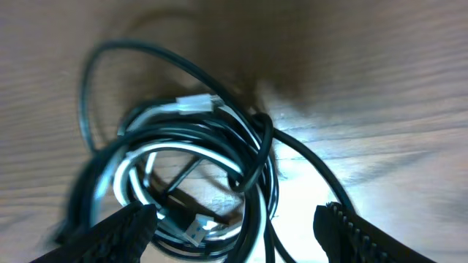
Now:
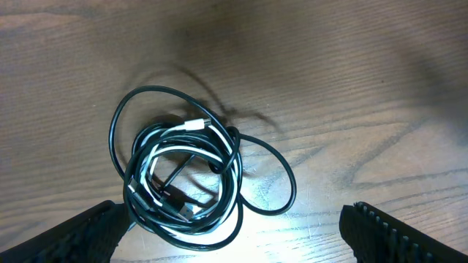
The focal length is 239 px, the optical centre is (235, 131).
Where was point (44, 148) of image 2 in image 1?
[14, 130]
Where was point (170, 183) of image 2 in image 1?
[176, 186]
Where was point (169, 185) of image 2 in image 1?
[175, 190]
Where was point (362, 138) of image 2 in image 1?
out of view
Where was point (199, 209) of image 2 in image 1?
[217, 225]
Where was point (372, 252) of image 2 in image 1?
on the gripper
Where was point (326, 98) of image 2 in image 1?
[454, 66]
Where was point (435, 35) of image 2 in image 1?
out of view
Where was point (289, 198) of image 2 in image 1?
hidden
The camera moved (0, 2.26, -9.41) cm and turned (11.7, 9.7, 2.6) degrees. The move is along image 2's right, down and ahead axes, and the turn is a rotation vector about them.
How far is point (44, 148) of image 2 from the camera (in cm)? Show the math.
Same point in image 1: (14, 130)
Lens distortion: small
Without the rotation = (14, 130) rotated by (-11.7, -9.7, -2.6) degrees = (-83, 198)
Shift in x = -83 − 44 = -127 px
Pixels from centre = -83 − 235 = -318 px
Depth = (focal length × move right − pixels from centre × move ahead) / shift = (239 × 0 − (-318) × (-9.41)) / (-127) = (0 − 2992.38) / (-127) = -2992.38 / (-127) = 23.6 cm
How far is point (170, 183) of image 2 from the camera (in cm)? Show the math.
Same point in image 1: (176, 186)
Lens distortion: small
Without the rotation = (176, 186) rotated by (-11.7, -9.7, -2.6) degrees = (128, 250)
Shift in y = 250 − 183 = 67 px
Pixels from centre = 250 − 131 = 119 px
Depth = (focal length × move down − pixels from centre × move ahead) / shift = (239 × 2.26 − 119 × (-9.41)) / 67 = (540.14 − (-1119.79)) / 67 = 1659.93 / 67 = 24.8 cm
